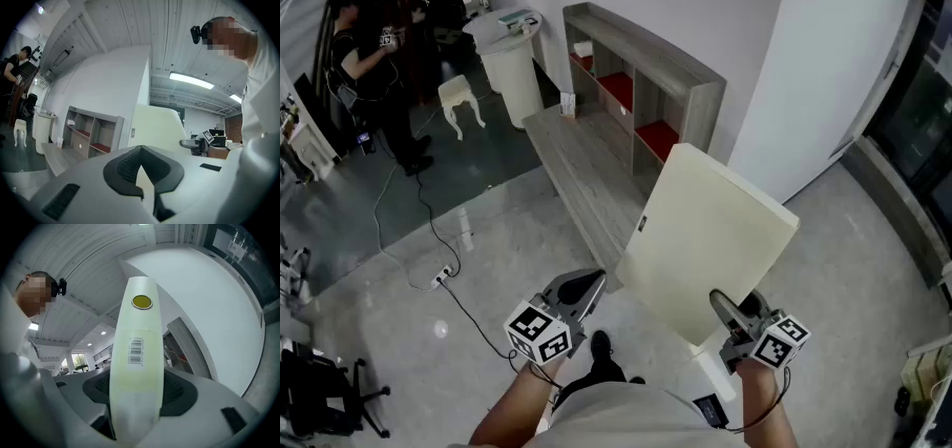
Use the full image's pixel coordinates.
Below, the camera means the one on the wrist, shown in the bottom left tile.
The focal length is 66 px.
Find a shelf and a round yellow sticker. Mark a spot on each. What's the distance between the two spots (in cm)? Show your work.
Shelf: pixel (184, 346), depth ~ 43.9 cm
Round yellow sticker: pixel (142, 302), depth ~ 9.9 cm
Difference in the image plane ~ 35.6 cm
Depth difference = 43.9 - 9.9 = 34.0 cm
Straight-line distance = sqrt(difference in the image plane**2 + depth difference**2) = sqrt(35.6**2 + 34.0**2) = 49.2 cm
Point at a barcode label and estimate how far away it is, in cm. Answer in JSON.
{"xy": [136, 350], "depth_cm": 7.6}
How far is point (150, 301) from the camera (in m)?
0.100
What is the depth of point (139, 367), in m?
0.070
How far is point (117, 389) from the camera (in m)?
0.060
